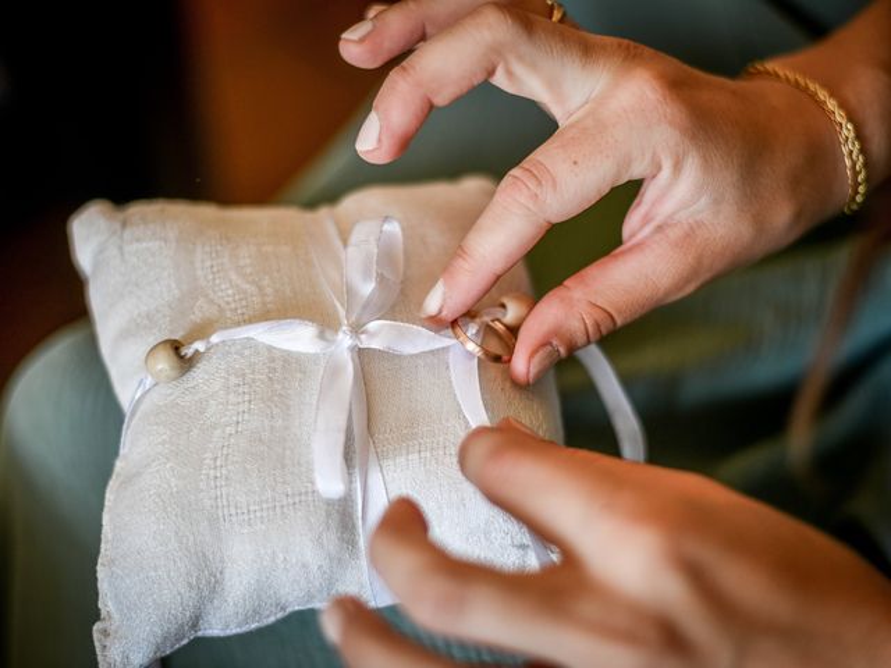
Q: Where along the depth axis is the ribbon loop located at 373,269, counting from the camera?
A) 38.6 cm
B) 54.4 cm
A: A) 38.6 cm
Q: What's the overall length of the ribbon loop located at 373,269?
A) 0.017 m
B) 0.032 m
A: B) 0.032 m
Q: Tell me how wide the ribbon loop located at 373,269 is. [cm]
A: 1.7 cm
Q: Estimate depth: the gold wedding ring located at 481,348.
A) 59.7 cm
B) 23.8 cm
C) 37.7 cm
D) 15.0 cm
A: C) 37.7 cm
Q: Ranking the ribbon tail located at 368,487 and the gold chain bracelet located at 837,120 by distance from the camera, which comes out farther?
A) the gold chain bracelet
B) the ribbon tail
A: A) the gold chain bracelet
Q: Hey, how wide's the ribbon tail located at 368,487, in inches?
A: 0.3 in
